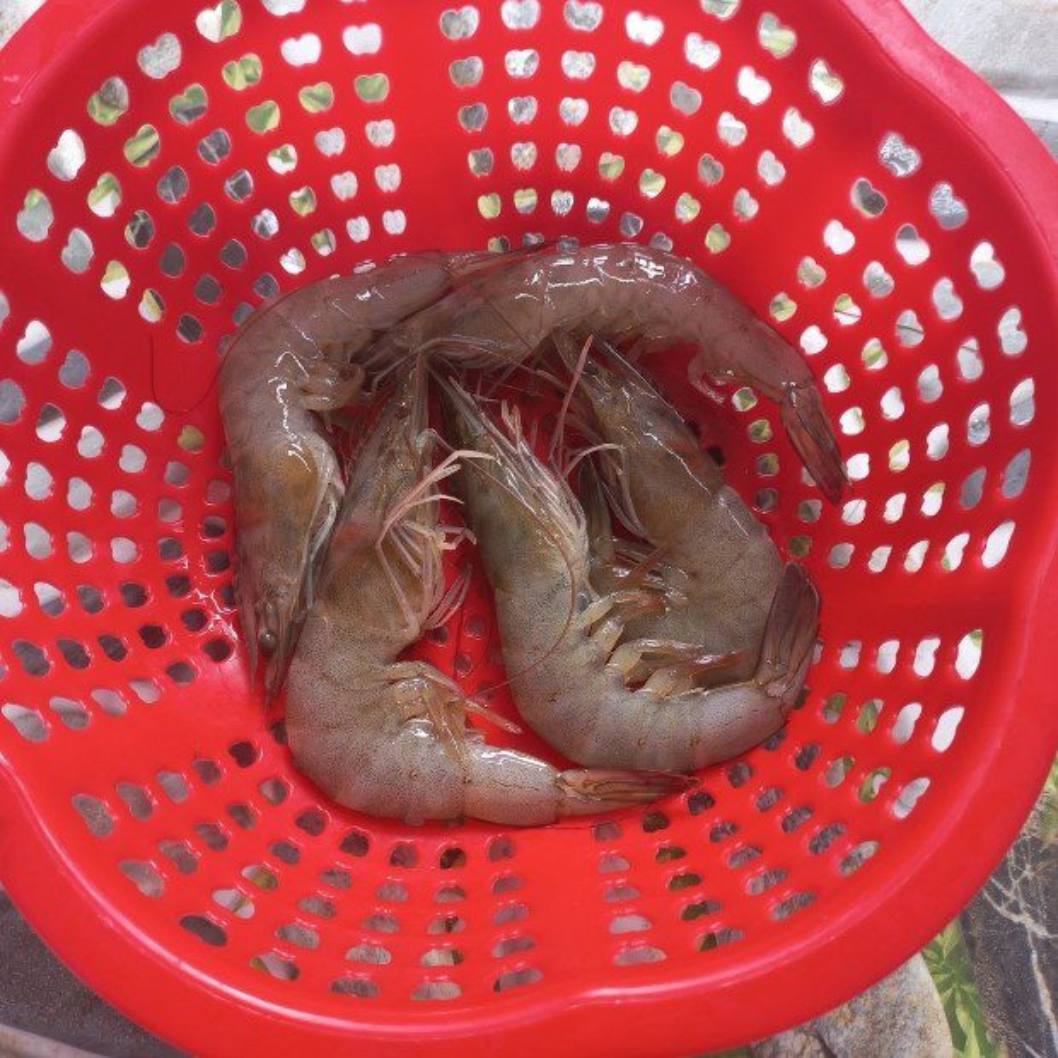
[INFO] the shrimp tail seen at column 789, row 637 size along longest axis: 1.4 inches
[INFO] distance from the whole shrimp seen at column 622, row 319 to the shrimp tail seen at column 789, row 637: 3.6 inches
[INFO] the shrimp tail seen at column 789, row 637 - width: 0.5 inches
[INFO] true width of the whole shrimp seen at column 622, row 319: 1.0 inches
